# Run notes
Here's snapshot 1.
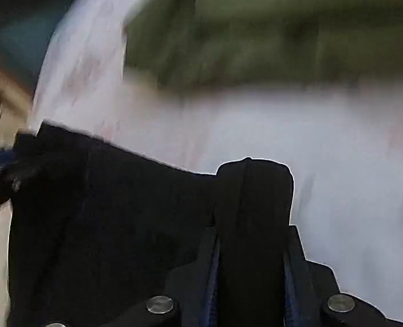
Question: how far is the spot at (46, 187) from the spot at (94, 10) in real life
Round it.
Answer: 27 centimetres.

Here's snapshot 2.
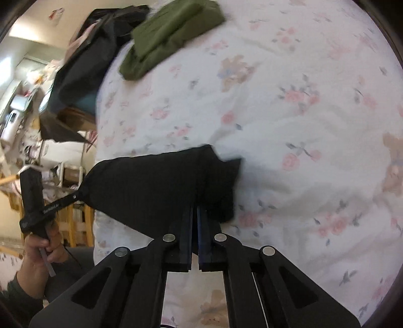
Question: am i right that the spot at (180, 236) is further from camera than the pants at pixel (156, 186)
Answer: No.

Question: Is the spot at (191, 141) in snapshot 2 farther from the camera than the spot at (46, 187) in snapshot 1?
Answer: No.

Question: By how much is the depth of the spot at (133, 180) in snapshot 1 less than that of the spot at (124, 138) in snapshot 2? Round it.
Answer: 9 centimetres.

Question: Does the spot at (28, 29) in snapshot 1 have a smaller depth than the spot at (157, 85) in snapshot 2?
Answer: No.

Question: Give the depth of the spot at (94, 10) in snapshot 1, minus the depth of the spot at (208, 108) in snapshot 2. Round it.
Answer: 22 centimetres.

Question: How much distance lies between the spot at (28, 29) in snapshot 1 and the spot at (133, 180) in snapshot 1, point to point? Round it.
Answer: 31 centimetres.

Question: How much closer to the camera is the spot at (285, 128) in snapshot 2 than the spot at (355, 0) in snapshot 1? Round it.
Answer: 4 centimetres.

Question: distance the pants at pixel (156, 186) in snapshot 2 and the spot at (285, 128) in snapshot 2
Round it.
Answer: 15 centimetres.

